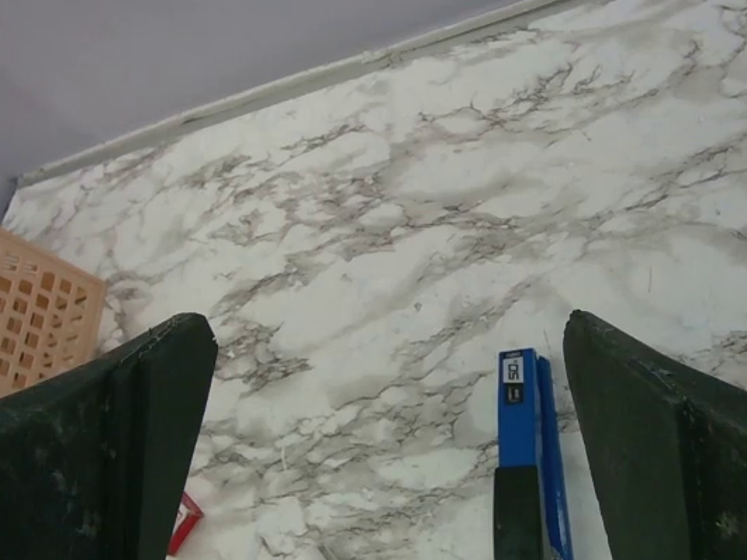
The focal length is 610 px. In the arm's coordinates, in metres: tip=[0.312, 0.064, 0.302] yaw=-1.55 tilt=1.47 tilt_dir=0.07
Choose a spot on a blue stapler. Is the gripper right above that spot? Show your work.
Blue stapler: at (533, 549)
Going straight down, the gripper lands at: (600, 517)
Gap right in the image ≈ -0.028 m
Gap up in the image ≈ -0.022 m
Image right, in the arm's axes = (cos(yaw), sin(yaw)) = (cos(-1.55), sin(-1.55)) = (0.021, -1.000)
Image up, in the arm's axes = (-sin(yaw), cos(yaw)) = (1.000, 0.021)
Move = gap right × image right + gap up × image up = -0.028 × (0.021, -1.000) + (-0.022) × (1.000, 0.021) = (-0.023, 0.028) m
Goal = tip + move = (0.312, 0.064) + (-0.023, 0.028) = (0.289, 0.092) m
Length of the move = √((-0.023)² + 0.028²) = 0.036 m
Lined up (within 0.02 m)? 0.036 ≥ 0.02, so no
